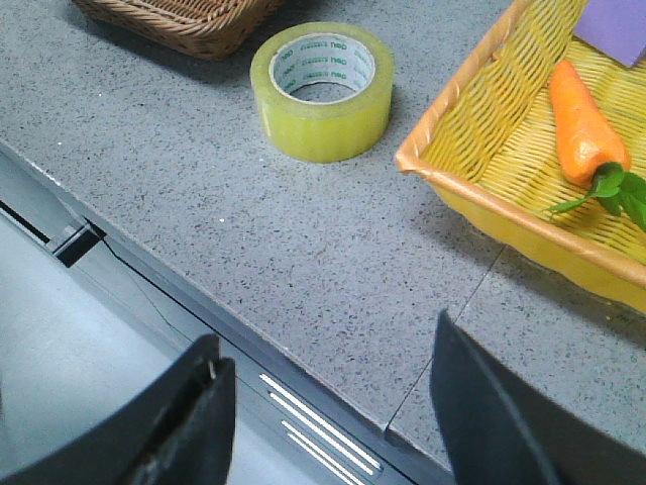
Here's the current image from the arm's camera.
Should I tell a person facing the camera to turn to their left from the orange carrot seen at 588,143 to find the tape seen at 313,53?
no
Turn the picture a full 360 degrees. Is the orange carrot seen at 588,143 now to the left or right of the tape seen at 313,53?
right
